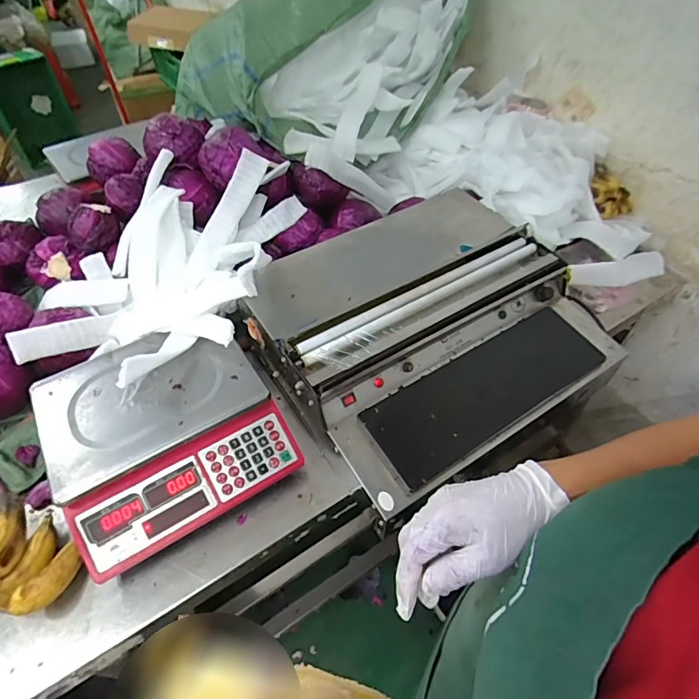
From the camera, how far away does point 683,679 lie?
18.3 centimetres

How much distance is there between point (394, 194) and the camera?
3.143ft

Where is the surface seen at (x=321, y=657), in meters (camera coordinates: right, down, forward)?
(-0.077, 0.843, 1.208)

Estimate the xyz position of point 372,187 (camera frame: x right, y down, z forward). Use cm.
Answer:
(4.6, -32.3, 88.2)

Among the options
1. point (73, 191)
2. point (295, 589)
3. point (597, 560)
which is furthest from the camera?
point (295, 589)

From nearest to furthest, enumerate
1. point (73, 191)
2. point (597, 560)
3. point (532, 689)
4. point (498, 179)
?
point (532, 689), point (597, 560), point (498, 179), point (73, 191)

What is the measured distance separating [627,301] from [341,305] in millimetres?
556

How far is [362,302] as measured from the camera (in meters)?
0.658

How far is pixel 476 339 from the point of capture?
67.8 centimetres

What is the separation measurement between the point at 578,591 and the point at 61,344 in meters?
0.750

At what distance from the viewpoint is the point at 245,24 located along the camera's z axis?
835 millimetres

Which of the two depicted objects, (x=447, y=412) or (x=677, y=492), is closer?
(x=677, y=492)

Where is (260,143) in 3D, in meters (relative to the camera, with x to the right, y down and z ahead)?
(-0.184, -0.427, 0.914)

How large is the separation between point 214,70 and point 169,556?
3.117ft

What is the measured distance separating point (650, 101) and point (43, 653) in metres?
1.212

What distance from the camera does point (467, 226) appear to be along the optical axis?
74.4 cm

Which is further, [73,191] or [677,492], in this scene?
[73,191]

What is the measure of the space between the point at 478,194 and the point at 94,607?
878 mm

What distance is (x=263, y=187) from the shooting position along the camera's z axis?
33.91 inches

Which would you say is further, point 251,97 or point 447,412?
point 251,97

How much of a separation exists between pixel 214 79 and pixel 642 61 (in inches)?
32.33

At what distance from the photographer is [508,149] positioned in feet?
2.685

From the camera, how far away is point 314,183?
83.5 centimetres
